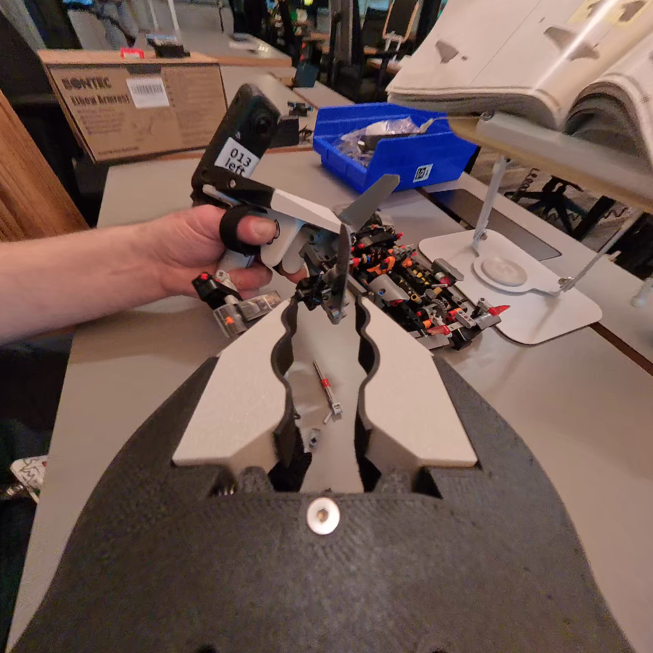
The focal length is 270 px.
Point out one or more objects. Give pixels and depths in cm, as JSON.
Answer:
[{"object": "blue plastic parts bin", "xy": [396, 148], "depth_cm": 47.9}, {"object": "tiny grey connector", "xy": [313, 438], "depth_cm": 23.4}, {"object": "book stand", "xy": [551, 318], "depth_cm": 35.1}, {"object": "red bush", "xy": [325, 382], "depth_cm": 26.8}, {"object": "open instruction book", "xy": [530, 56], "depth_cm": 26.3}]

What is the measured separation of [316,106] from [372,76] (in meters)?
2.074

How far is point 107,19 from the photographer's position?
237.2 centimetres

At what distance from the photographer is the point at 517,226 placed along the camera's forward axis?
50.6cm

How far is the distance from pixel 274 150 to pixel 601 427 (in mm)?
763

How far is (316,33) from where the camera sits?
3693 millimetres

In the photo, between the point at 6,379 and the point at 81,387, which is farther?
the point at 6,379

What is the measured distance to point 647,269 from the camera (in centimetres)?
86.8

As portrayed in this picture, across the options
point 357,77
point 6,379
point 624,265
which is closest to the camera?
point 6,379

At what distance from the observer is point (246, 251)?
0.762ft

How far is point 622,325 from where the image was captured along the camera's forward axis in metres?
0.356

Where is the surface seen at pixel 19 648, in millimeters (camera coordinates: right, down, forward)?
(-43, 45, 39)

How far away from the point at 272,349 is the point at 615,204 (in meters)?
2.359

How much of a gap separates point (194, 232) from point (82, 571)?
0.780 ft

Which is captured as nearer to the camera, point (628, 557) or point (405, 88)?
point (628, 557)

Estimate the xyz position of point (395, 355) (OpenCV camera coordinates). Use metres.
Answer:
(0.024, 0.010, 0.094)

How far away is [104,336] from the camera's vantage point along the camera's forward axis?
293mm

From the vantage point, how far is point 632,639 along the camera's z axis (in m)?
0.173
